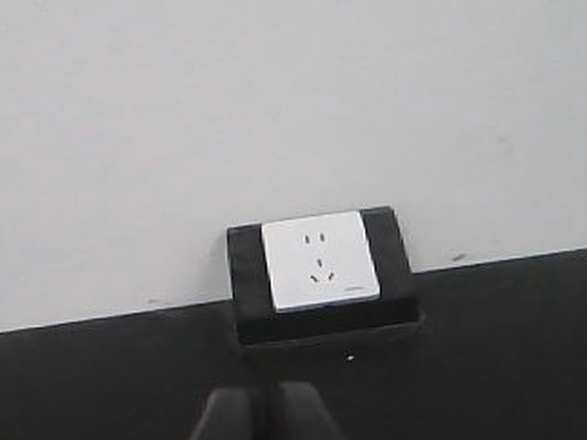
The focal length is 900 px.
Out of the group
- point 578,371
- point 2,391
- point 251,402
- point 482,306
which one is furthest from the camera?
point 482,306

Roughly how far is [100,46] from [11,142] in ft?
0.360

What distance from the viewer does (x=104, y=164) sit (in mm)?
744

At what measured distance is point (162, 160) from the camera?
0.748m

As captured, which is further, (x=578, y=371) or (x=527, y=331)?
(x=527, y=331)

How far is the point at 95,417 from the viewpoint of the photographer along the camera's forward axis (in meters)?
0.644

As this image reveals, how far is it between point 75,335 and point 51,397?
0.315ft

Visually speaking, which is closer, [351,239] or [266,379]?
[266,379]

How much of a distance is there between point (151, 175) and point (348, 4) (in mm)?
214

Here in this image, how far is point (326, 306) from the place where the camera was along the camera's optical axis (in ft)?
2.331

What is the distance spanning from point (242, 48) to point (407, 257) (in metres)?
0.240

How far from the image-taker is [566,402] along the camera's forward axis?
1.974 feet

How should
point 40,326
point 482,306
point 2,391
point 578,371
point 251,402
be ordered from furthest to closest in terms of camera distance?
point 40,326 → point 482,306 → point 2,391 → point 578,371 → point 251,402

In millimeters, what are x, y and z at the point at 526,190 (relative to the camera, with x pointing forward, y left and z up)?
(793, -203, 26)

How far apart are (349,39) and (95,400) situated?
34.8 cm

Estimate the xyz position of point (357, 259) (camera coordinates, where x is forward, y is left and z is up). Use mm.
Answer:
(735, -52, -32)

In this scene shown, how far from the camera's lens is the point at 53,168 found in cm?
73.9

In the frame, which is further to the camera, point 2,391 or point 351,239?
point 351,239

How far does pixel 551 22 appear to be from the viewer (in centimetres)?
73.9

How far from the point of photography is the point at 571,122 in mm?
773

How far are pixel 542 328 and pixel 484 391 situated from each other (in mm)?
99

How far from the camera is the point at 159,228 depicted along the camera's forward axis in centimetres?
77.0

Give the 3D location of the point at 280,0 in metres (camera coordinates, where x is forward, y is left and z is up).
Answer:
(0.710, 0.010, 0.174)
